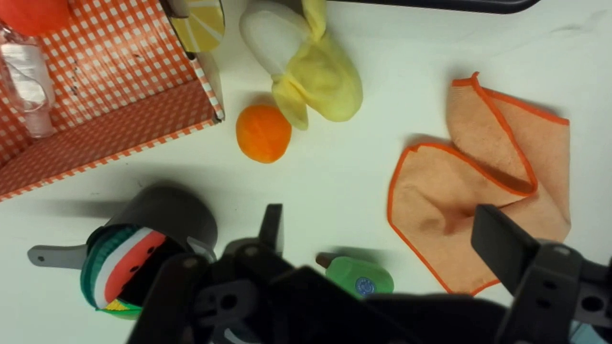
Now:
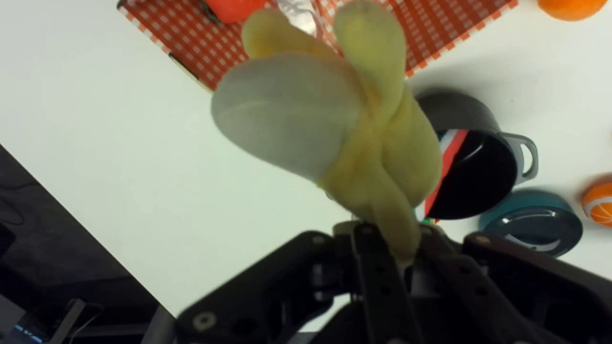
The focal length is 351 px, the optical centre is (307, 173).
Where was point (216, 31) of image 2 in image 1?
out of view
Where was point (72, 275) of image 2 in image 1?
out of view
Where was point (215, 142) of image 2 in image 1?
out of view
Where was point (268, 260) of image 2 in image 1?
on the gripper
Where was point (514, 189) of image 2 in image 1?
hidden
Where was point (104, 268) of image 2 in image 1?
out of view
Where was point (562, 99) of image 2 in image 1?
hidden
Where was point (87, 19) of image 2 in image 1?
out of view
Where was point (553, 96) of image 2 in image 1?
hidden
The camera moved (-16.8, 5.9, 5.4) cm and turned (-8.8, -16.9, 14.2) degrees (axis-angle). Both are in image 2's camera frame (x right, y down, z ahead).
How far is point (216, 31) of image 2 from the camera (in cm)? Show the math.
Match in image 1: out of view, so can't triangulate
Estimated depth ≈ 30.8 cm
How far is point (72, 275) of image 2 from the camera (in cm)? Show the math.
Match in image 1: out of view, so can't triangulate
Estimated depth ≈ 222.5 cm
